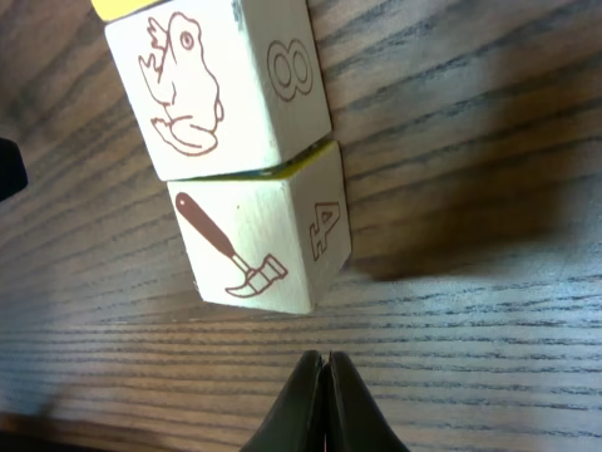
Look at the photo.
**Question:** Guess how far point x=551, y=207 is from the lens.
A) 27 cm B) 15 cm C) 9 cm
**Answer:** C

**Question:** How far does point x=237, y=328 lie from the point of view of this shot?
A) 6 cm B) 4 cm C) 9 cm D) 15 cm
**Answer:** D

**Question:** Which has more distance from the camera: point x=549, y=398 or point x=301, y=387?
A) point x=549, y=398 B) point x=301, y=387
**Answer:** A

**Question:** Seen from the camera, which is farther off, point x=116, y=84 or point x=137, y=25?
A) point x=116, y=84 B) point x=137, y=25
**Answer:** A

**Question:** Tell me the distance from the camera to point x=427, y=320.
A) 11 cm B) 16 cm C) 23 cm D) 8 cm
**Answer:** A

**Question:** how far is it point x=301, y=387 to point x=549, y=398
A) 8 cm B) 5 cm
**Answer:** A

